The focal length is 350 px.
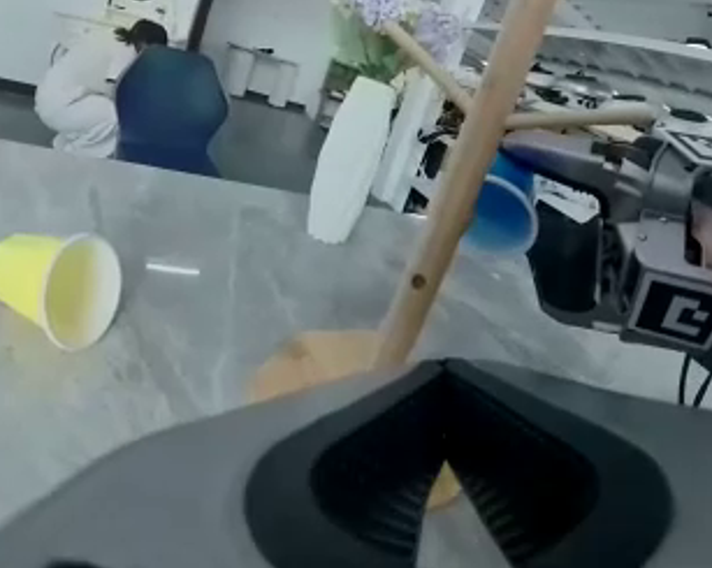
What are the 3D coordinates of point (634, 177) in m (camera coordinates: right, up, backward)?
(0.173, 0.059, -0.168)

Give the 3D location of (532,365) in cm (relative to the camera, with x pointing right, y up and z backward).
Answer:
(18.5, -9.6, -35.6)

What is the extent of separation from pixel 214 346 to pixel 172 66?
4.591 ft

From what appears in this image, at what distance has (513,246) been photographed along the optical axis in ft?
0.704

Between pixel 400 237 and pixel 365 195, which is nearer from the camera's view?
pixel 365 195

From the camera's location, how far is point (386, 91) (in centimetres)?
36.0

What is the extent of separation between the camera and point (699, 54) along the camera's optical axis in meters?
0.752

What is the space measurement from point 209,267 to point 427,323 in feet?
0.744

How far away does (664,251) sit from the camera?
0.140 metres

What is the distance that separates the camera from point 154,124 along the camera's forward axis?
1218 millimetres

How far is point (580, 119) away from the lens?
12.2cm

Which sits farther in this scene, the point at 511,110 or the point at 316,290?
the point at 316,290

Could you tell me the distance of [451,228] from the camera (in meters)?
0.172

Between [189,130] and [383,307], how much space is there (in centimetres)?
131.5

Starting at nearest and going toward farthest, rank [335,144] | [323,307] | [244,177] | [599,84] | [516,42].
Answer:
[516,42] < [323,307] < [335,144] < [599,84] < [244,177]

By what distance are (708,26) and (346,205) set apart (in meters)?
3.777

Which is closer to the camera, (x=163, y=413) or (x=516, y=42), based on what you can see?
(x=516, y=42)

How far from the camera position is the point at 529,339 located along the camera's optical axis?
396 millimetres

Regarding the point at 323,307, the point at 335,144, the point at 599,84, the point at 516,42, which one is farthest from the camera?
the point at 599,84

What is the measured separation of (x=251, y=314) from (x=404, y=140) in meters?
2.509

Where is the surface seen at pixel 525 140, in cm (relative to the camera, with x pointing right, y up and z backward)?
(11.4, 9.5, -20.4)

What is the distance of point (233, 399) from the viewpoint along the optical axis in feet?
0.793

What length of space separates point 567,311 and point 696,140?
0.164 metres
